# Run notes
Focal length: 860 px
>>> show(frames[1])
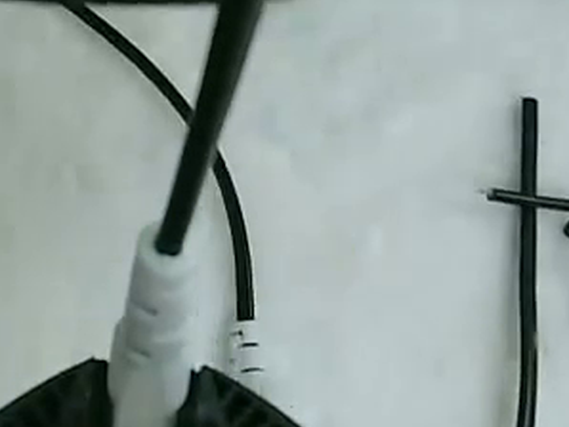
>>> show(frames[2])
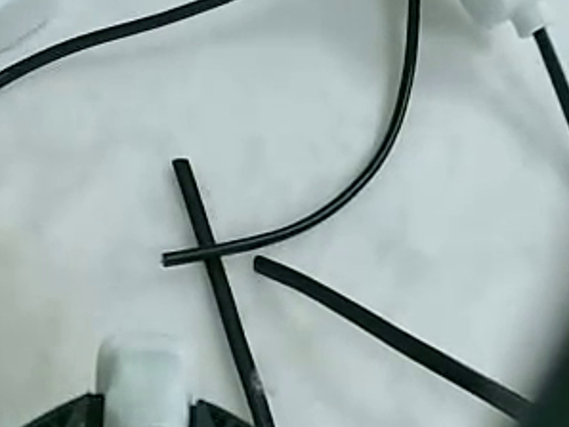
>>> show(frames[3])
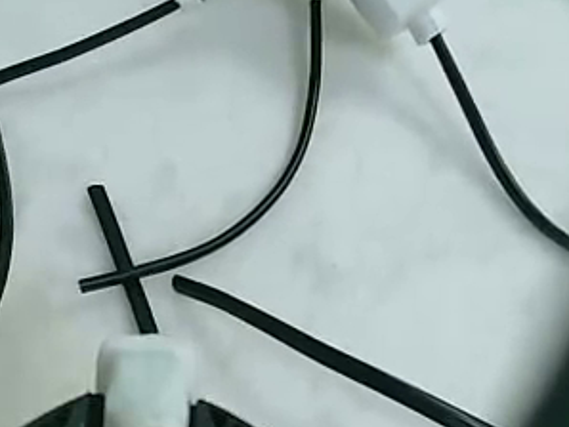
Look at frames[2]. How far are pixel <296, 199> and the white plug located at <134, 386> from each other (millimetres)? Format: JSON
{"answer_mm": 124}

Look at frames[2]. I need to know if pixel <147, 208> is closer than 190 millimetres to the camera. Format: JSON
{"answer": false}

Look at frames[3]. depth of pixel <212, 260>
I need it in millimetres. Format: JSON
{"answer_mm": 233}

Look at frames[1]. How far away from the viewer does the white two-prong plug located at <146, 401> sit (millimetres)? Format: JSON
{"answer_mm": 120}

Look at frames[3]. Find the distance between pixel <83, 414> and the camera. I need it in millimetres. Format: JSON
{"answer_mm": 116}

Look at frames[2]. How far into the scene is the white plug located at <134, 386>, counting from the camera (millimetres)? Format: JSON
{"answer_mm": 120}

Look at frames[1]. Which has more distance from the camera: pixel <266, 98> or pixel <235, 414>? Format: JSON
{"answer": "pixel <266, 98>"}

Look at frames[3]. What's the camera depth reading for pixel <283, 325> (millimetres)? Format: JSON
{"answer_mm": 222}

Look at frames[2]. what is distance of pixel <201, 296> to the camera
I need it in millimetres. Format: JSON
{"answer_mm": 224}

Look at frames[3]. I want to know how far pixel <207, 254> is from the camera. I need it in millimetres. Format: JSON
{"answer_mm": 233}

